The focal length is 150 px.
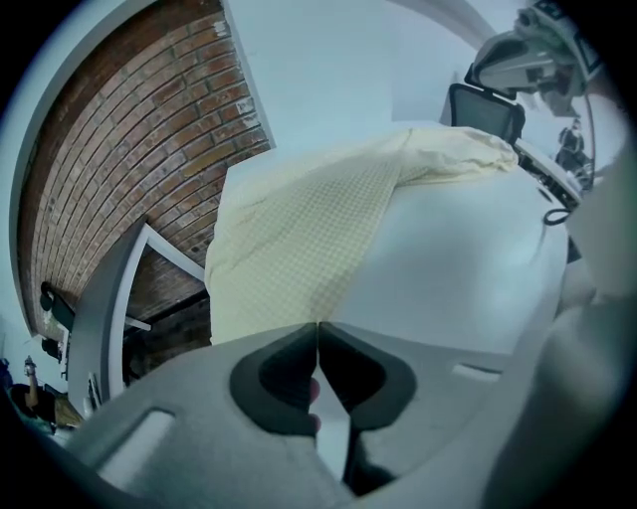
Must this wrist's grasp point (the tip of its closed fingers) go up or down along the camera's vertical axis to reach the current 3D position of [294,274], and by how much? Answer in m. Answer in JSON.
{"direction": "up", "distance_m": 0.032}

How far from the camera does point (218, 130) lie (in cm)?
38.4

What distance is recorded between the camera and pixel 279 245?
149 millimetres

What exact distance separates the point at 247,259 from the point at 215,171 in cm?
57.1

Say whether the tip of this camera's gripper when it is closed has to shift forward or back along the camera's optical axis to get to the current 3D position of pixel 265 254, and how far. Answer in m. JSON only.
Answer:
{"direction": "forward", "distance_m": 0.035}

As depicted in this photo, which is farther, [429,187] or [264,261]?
[429,187]

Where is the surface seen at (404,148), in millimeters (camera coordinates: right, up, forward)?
(172, 202, 238)

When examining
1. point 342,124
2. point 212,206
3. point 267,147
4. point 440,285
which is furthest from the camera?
point 212,206

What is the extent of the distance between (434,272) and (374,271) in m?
0.052

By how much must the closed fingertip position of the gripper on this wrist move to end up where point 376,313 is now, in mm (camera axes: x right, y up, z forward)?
(35, 8, -11)

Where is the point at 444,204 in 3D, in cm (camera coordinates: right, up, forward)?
(15.4, 5.6, 14.5)

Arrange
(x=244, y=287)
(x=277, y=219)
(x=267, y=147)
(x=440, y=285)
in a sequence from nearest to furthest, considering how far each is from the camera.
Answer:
(x=440, y=285) < (x=244, y=287) < (x=277, y=219) < (x=267, y=147)

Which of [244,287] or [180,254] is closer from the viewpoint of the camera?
[244,287]

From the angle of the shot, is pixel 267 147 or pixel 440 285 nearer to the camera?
pixel 440 285

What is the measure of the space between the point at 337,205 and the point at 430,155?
0.199 m

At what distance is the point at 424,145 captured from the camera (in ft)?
0.787

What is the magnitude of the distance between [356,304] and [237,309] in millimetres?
100

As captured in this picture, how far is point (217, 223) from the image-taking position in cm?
19.7

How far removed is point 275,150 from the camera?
0.353m

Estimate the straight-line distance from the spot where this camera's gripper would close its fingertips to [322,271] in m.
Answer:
0.039

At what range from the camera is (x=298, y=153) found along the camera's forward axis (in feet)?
0.990

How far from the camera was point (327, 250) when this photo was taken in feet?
0.449

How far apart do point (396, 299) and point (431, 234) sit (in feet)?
0.262

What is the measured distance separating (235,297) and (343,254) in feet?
0.348

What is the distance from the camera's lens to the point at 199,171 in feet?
1.486

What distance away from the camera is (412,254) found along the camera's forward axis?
120mm

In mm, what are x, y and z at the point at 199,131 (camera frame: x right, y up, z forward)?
(-408, 414, 355)
